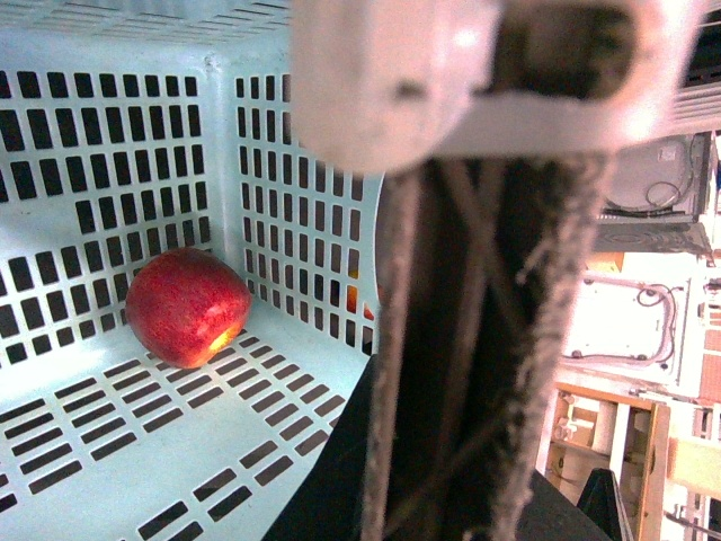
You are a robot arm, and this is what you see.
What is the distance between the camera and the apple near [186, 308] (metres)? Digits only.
0.273
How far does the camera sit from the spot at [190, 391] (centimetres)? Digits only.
29.3
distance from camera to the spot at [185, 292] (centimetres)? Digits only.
27.5
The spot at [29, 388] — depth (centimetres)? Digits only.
27.9
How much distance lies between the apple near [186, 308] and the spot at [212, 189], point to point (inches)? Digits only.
4.0
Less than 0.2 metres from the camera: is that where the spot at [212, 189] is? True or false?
False
